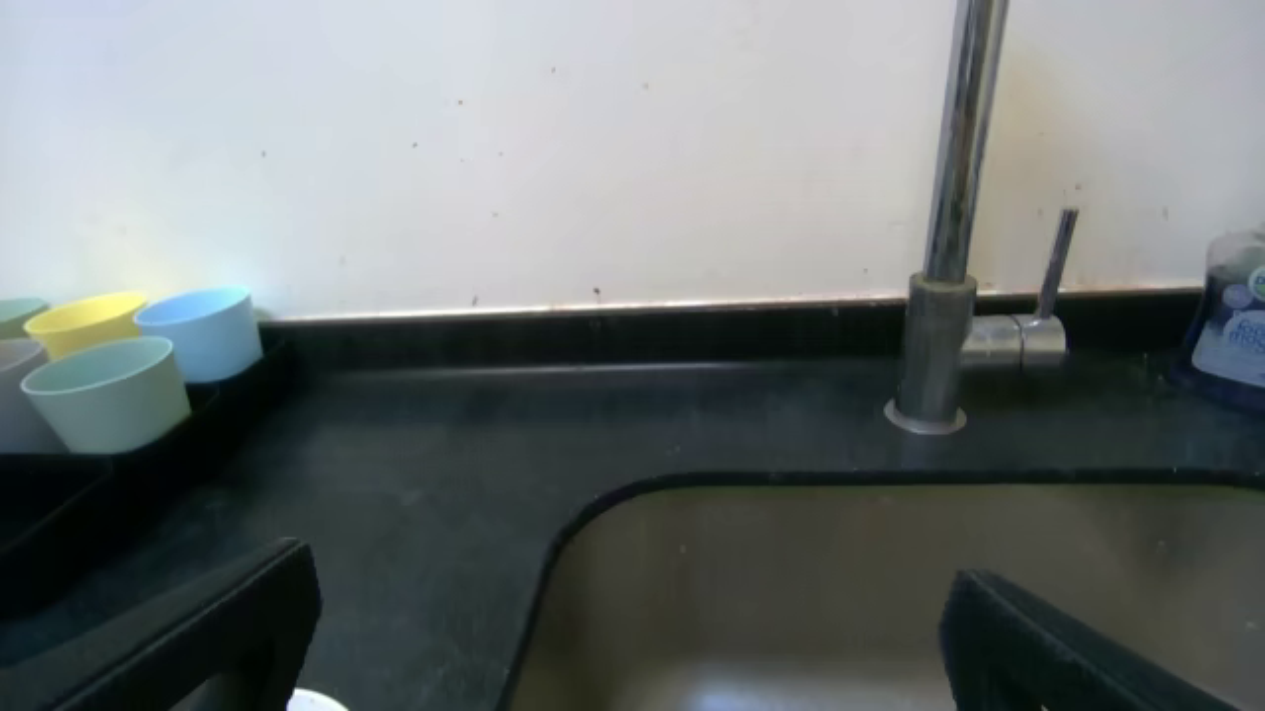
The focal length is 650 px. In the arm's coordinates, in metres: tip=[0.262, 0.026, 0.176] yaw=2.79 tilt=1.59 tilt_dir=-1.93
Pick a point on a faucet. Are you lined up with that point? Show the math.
Faucet: pixel (957, 218)
Where the gripper would land if lowered straight down: below the image
Gap right in the image ~ 0.171 m
Gap up in the image ~ 0.278 m
Image right, in the arm's axes = (cos(yaw), sin(yaw)) = (cos(2.79), sin(2.79)) = (-0.939, 0.344)
Image up, in the arm's axes = (-sin(yaw), cos(yaw)) = (-0.344, -0.939)
Move = gap right * image right + gap up * image up = 0.171 * (-0.939, 0.344) + 0.278 * (-0.344, -0.939) = (-0.256, -0.202) m
Goal = tip + move = (0.262, 0.026) + (-0.256, -0.202) = (0.006, -0.176) m
Length of the move = sqrt((-0.256)**2 + (-0.202)**2) = 0.326 m
Lined up (within 0.02 m)? 0.326 >= 0.02, so no
